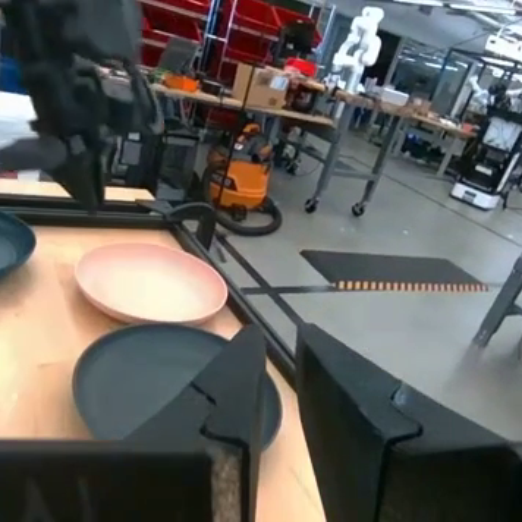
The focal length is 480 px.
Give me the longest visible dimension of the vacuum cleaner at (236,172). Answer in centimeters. 65 centimetres
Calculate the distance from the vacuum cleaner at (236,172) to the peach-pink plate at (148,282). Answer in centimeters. 262 centimetres
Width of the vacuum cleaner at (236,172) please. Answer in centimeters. 45 centimetres
